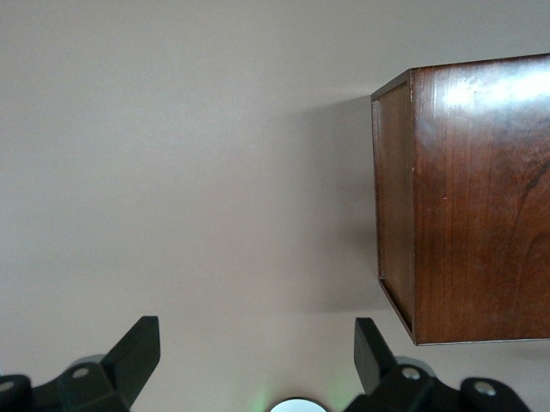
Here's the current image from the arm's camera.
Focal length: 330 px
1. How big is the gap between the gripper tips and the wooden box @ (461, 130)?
roughly 340 millimeters
